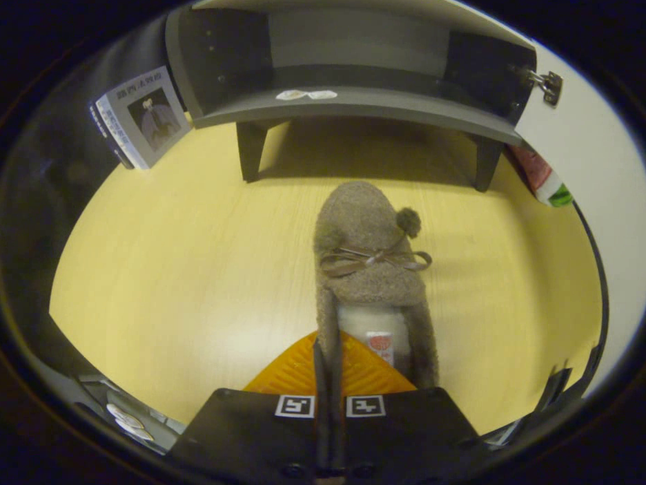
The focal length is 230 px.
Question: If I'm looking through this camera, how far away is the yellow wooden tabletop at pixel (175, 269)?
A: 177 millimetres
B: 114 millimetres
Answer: A: 177 millimetres

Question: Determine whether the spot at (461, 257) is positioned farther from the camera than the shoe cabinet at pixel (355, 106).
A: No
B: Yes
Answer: B: Yes

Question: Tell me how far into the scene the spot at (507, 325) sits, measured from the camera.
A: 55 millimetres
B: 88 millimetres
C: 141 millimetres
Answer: C: 141 millimetres

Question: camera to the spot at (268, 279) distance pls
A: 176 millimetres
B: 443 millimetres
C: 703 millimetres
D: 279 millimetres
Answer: A: 176 millimetres

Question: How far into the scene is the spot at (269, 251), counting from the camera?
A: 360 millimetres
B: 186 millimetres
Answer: B: 186 millimetres

